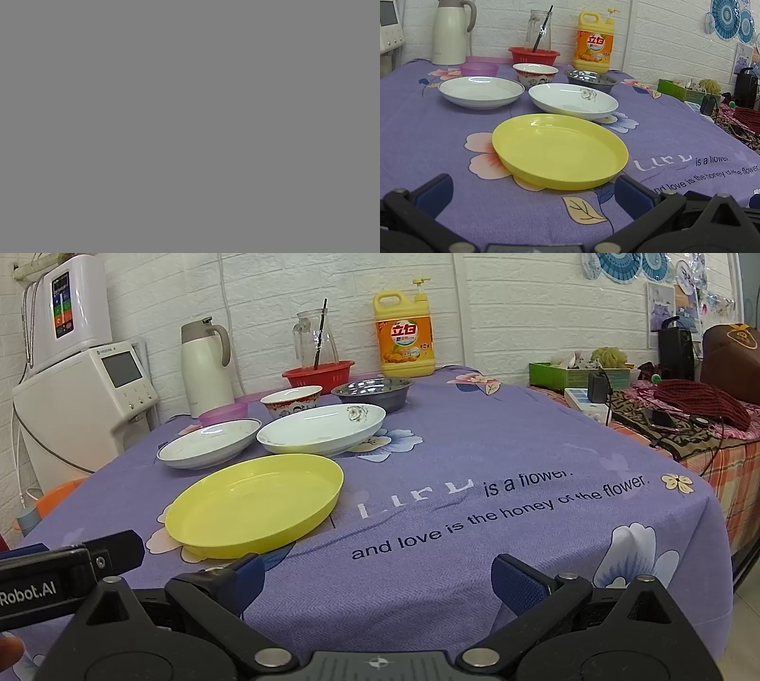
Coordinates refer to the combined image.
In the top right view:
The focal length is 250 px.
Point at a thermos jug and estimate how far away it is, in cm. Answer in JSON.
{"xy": [451, 28], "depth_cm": 78.5}
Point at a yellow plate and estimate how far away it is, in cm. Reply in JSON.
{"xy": [558, 150], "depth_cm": 34.3}
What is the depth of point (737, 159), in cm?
34.4
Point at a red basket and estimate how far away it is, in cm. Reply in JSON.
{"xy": [534, 55], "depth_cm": 81.1}
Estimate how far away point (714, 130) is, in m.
0.478
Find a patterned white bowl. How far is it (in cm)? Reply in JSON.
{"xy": [535, 73], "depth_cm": 57.0}
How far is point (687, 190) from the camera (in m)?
0.272
